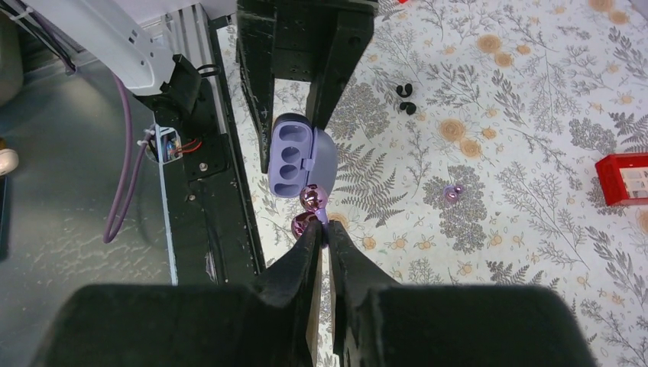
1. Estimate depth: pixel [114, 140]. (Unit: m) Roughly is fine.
Estimated at 0.61 metres.
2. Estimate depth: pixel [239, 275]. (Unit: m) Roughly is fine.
Estimated at 0.49 metres.
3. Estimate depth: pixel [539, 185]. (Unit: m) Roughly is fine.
Estimated at 0.47 metres.
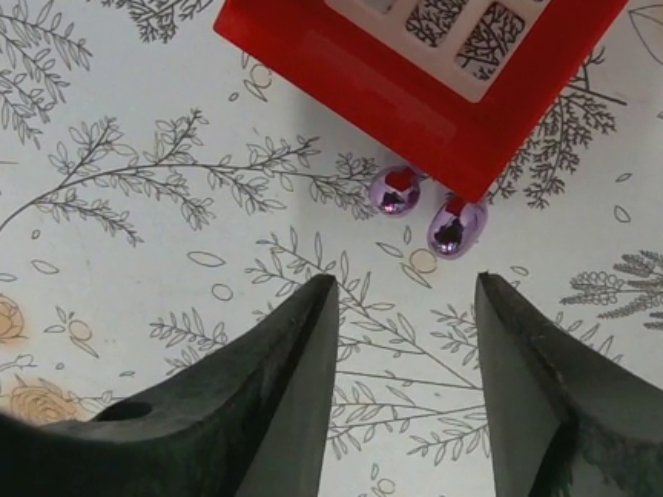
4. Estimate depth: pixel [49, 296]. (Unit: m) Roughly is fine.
Estimated at 0.22 metres.
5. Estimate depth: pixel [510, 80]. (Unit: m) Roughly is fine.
Estimated at 0.15 metres.
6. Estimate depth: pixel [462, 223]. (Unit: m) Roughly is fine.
Estimated at 0.16 metres.
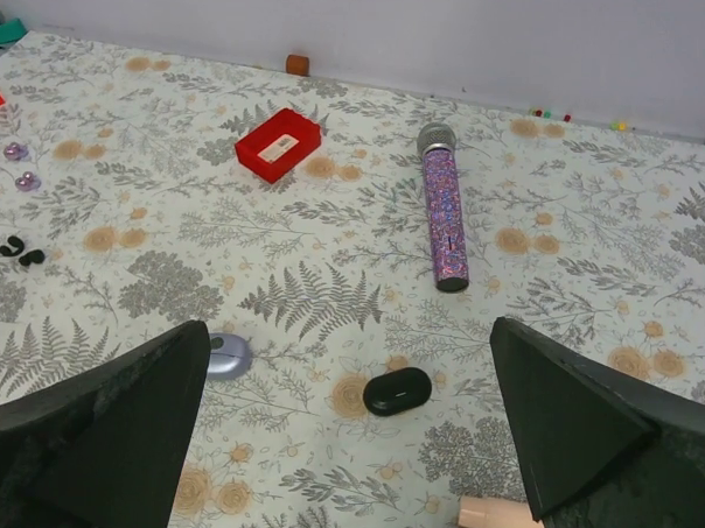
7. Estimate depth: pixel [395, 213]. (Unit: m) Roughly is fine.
Estimated at 0.62 metres.
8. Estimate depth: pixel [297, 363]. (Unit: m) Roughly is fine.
Estimated at 0.52 metres.
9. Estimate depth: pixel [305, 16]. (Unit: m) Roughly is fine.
Estimated at 0.72 metres.
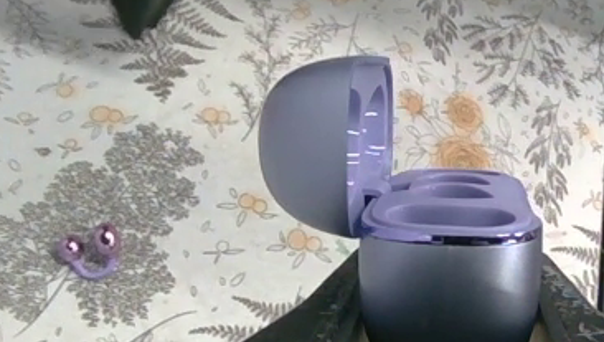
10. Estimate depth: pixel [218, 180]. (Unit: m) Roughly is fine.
Estimated at 0.43 metres.
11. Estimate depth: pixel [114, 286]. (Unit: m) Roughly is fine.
Estimated at 0.39 metres.
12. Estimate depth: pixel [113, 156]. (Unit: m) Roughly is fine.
Estimated at 0.43 metres.
